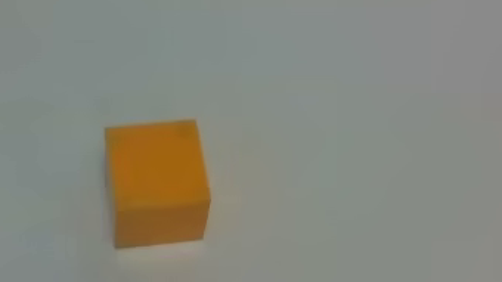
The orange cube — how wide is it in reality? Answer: around 0.039 meters
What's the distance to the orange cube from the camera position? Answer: around 0.360 meters
